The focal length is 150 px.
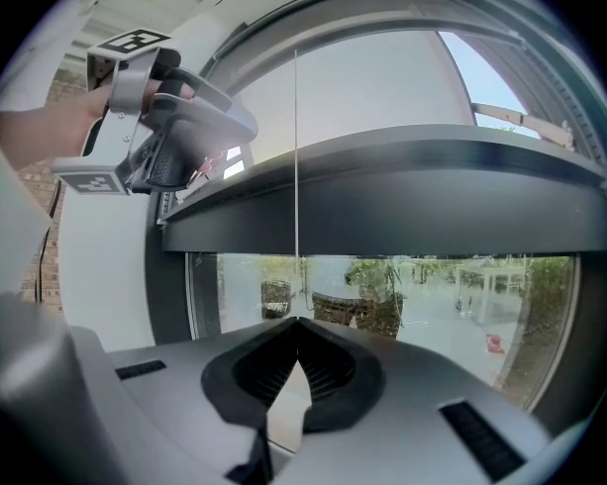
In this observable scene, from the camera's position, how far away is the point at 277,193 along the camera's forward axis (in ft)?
0.461

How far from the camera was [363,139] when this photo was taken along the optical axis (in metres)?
0.090

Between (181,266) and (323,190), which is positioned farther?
(181,266)

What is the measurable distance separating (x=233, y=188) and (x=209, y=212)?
0.076 meters

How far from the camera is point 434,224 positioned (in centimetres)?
8.2

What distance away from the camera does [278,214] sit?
139 millimetres

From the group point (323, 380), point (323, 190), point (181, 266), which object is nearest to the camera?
point (323, 380)

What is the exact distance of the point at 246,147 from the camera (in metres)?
0.523

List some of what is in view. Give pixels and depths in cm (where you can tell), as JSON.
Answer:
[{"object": "thin pull cord", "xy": [296, 168]}, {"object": "screen rail", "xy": [399, 202], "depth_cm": 9.3}]

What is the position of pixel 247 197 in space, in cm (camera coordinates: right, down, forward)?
(-6.4, -5.1, 16.0)

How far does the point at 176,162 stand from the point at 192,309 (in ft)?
1.447

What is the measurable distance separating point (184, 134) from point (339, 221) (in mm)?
164

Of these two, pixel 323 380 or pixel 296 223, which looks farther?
pixel 296 223

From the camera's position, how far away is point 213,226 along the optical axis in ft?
0.623

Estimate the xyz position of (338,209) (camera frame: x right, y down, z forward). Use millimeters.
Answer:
(27, -26, 114)

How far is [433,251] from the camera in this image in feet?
0.270

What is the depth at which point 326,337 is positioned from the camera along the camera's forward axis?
7.6 centimetres

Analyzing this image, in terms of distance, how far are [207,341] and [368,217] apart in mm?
128
